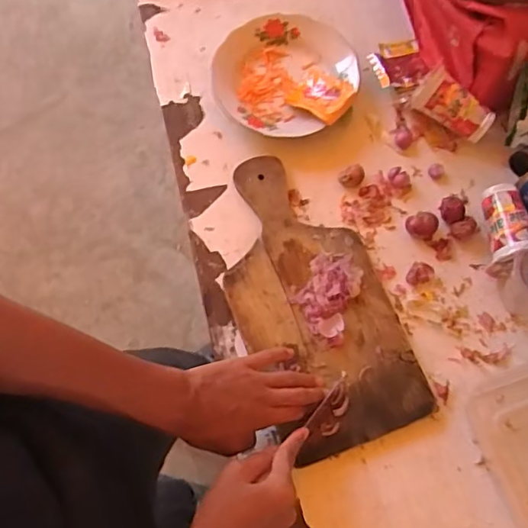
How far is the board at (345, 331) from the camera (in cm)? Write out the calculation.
Edges: (247, 159), (369, 441)
Real span ≈ 34.4 cm
Span in pixels = √((369 − 247)² + (441 − 159)²) = 307 px
Focal length ≈ 560 px
Distance from the camera = focal length × real span / span in pixels = 560 × 34.4 / 307 = 62.7 cm
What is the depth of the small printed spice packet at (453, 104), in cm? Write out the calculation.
Edges: (420, 82), (483, 135)
Real span ≈ 10.0 cm
Span in pixels = √((483 − 420)² + (135 − 82)²) = 82 px
Distance from the camera = focal length × real span / span in pixels = 560 × 10.0 / 82 = 68.3 cm
